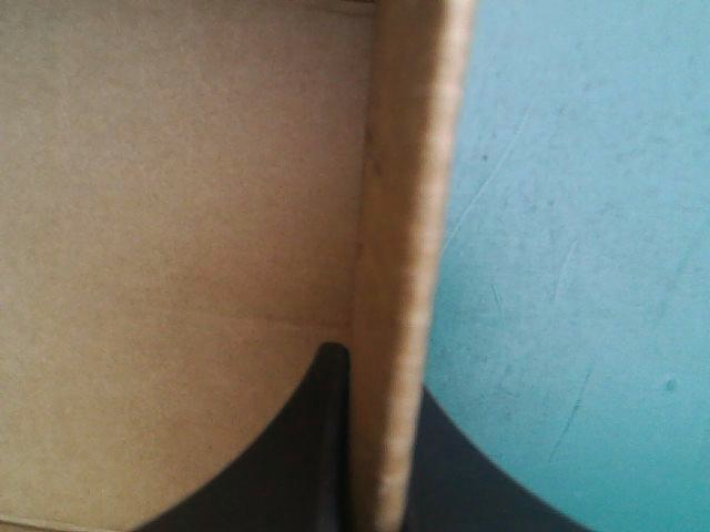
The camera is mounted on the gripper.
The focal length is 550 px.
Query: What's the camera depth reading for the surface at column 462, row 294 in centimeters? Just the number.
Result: 21.9
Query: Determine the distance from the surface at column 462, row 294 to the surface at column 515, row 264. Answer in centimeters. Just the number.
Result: 2.4
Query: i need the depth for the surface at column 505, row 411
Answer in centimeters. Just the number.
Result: 22.0
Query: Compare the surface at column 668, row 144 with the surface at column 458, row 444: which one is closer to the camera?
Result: surface at column 458, row 444
